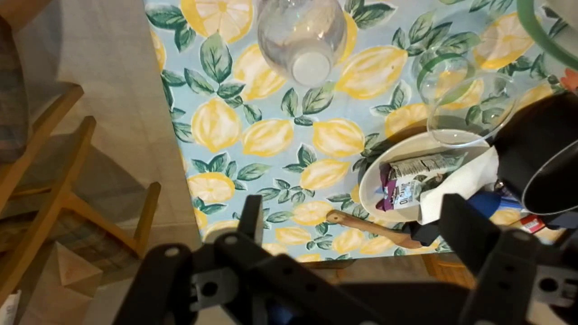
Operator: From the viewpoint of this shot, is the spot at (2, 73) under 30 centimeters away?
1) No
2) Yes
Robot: 1)
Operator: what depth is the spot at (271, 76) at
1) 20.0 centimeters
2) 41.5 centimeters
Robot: 2)
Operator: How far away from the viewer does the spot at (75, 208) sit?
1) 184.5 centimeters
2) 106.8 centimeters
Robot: 2)
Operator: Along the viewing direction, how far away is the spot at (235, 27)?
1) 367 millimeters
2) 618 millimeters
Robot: 1)
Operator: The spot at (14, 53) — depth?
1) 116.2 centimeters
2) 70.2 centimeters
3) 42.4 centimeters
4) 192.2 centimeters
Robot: 2)
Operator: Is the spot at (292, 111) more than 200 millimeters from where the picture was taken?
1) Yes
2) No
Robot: 1)
